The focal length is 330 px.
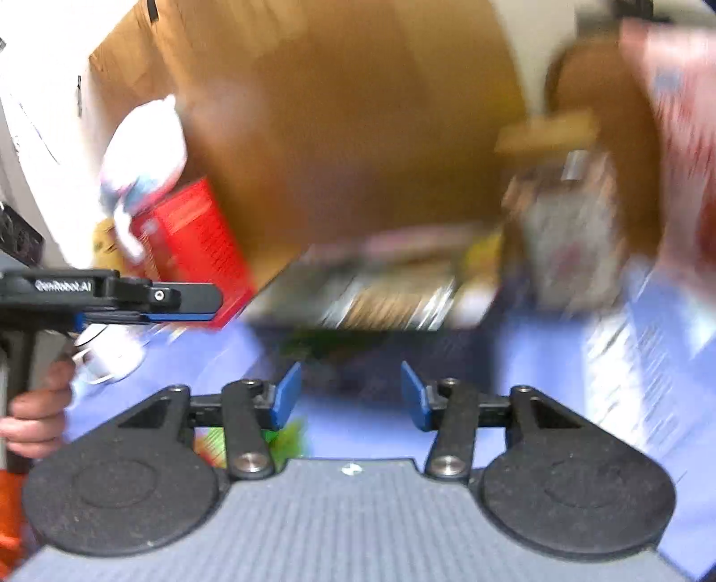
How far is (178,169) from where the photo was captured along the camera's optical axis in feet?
1.309

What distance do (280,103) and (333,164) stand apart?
3.75 inches

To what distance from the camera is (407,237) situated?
0.303 meters

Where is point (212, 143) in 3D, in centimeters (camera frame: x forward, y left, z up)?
(41.0, 19.2, 20.1)

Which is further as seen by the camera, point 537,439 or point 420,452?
point 420,452

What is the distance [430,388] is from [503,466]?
4.7 cm

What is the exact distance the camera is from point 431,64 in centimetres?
24.4

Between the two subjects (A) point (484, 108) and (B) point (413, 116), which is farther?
(B) point (413, 116)

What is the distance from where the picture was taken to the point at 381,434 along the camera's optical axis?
211 millimetres

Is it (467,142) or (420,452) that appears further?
(467,142)

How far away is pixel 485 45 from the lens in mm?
212

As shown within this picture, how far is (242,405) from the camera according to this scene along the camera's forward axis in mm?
79

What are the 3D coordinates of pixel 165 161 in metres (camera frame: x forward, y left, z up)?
(0.370, 0.242, 0.164)

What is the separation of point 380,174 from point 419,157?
5.1cm

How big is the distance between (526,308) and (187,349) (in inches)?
15.64

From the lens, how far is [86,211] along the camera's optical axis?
24.85 inches

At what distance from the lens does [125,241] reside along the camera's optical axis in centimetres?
36.2

